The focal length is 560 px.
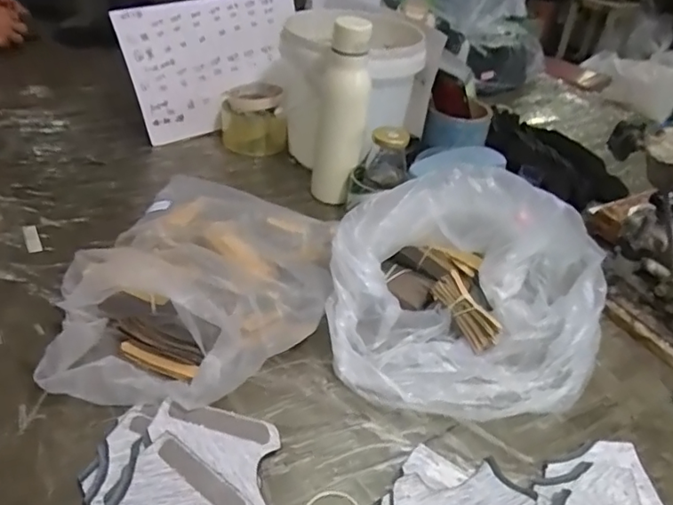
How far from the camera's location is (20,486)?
0.413m

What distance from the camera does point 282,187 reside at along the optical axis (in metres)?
0.836

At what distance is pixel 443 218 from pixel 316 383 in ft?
0.685

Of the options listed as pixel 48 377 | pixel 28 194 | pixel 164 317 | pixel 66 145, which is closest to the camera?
pixel 48 377

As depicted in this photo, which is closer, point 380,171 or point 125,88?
point 380,171

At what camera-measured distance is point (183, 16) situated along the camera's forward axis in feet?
2.911

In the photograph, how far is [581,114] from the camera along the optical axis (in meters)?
1.170

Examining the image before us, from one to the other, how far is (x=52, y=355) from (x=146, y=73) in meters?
0.532

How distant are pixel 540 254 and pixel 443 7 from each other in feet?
2.435

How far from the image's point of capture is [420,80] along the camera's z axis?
844mm

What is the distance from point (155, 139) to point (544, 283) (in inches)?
24.69

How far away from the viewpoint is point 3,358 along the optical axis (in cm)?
51.3

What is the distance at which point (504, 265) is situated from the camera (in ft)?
1.978

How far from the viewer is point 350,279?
560 millimetres

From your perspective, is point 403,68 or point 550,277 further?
point 403,68

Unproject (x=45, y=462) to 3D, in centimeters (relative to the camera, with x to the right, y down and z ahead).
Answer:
(-22.6, 16.3, 43.2)

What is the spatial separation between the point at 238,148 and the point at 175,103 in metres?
0.119

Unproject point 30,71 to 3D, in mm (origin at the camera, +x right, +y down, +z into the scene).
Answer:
(-552, -327, 1029)

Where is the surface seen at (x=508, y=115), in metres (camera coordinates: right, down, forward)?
(0.295, -0.235, 0.959)

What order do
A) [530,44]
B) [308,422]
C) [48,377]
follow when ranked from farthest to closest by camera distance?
1. [530,44]
2. [308,422]
3. [48,377]

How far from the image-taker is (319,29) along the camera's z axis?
875 millimetres

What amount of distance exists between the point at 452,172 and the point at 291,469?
12.43 inches

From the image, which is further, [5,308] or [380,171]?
[380,171]
